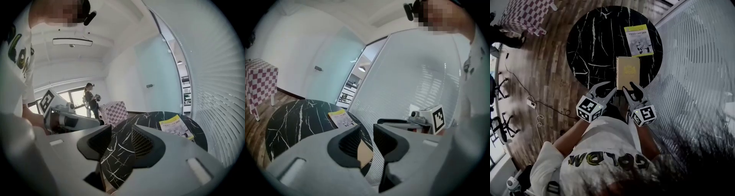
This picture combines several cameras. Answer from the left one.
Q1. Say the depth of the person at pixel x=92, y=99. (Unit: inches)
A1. 66.4in

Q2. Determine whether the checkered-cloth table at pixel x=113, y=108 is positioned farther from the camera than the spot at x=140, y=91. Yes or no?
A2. no

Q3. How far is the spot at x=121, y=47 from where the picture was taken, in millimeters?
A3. 1948mm

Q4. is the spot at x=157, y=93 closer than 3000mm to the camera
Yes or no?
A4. yes

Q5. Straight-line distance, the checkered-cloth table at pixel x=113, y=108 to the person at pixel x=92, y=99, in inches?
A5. 30.2in

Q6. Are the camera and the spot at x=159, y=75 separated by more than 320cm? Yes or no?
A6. no

